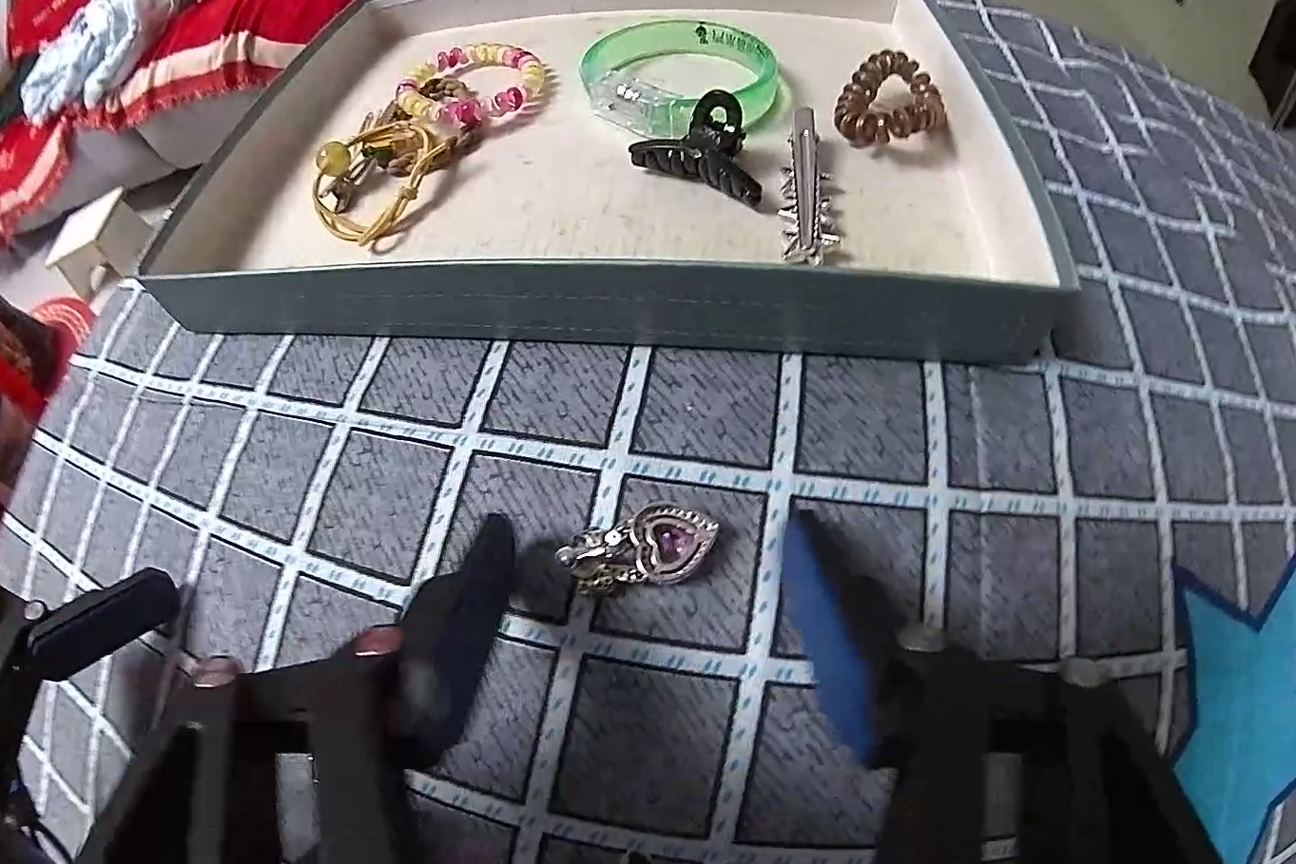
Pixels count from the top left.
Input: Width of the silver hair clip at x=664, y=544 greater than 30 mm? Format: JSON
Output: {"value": false}
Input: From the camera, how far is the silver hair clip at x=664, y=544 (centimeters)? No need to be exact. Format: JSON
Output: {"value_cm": 12}
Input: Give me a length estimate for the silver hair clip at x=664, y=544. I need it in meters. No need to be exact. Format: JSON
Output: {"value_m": 0.03}
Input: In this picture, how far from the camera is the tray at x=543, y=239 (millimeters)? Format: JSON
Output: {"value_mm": 172}
